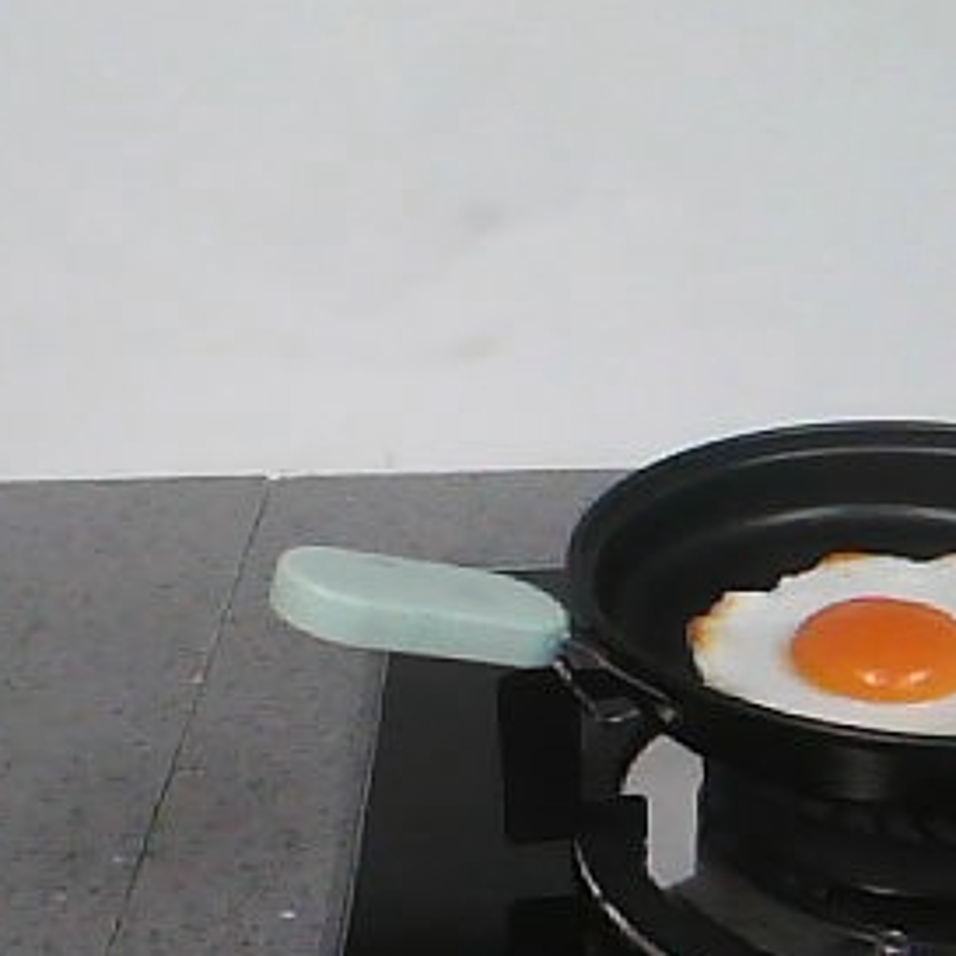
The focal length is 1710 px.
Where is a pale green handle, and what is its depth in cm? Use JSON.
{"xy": [369, 600], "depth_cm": 33.8}
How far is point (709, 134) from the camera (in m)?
0.633
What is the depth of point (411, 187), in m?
0.645
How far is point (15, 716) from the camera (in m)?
0.541
